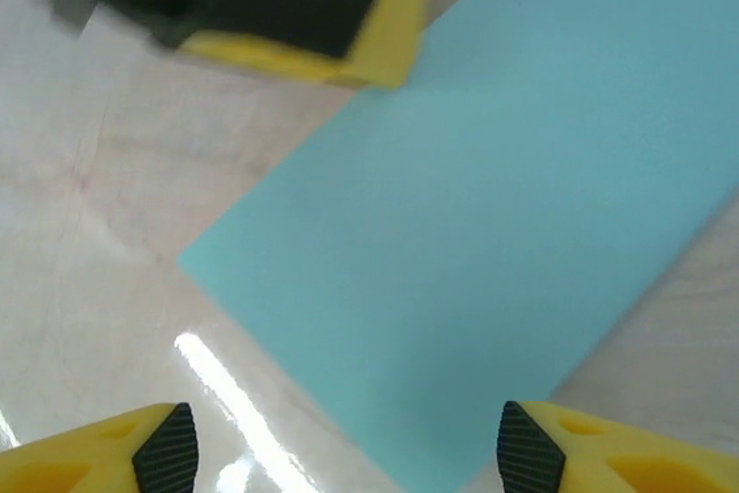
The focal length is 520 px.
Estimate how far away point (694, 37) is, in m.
0.144
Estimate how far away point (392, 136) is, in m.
0.166
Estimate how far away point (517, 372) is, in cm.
14.3
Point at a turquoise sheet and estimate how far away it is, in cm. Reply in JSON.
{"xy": [454, 239], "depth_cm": 15.4}
